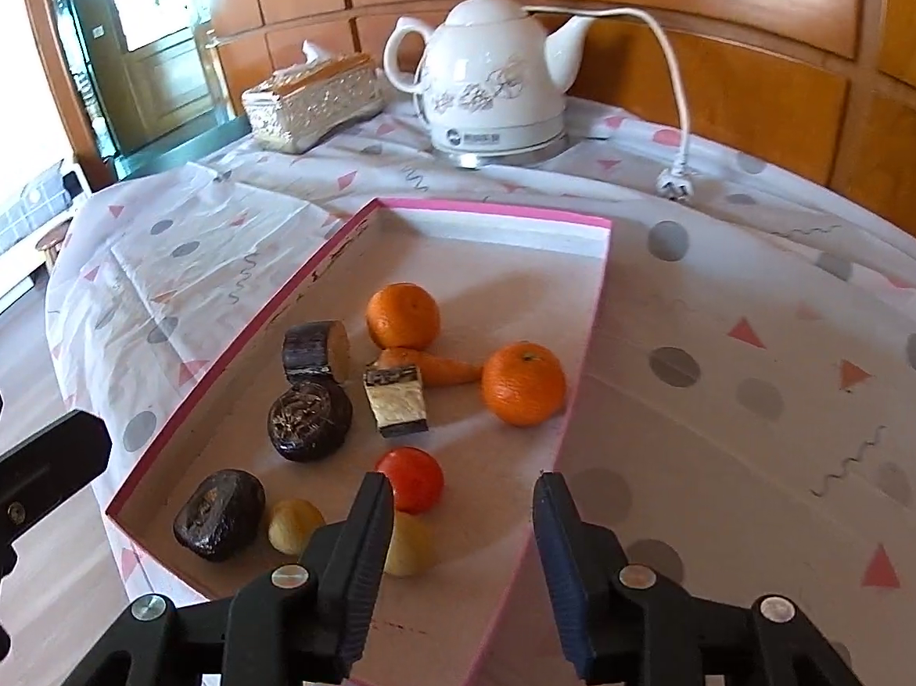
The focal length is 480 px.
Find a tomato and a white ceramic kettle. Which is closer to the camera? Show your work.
Tomato: at (414, 473), depth ≈ 19.4 cm
White ceramic kettle: at (492, 81), depth ≈ 39.5 cm
Comparison: 19.4 < 39.5
Answer: tomato
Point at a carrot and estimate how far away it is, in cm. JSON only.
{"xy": [440, 370], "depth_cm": 24.7}
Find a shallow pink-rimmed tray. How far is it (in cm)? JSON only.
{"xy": [509, 275], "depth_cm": 31.9}
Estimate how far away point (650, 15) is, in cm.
37.8
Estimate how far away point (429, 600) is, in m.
0.175
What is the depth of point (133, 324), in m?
0.339
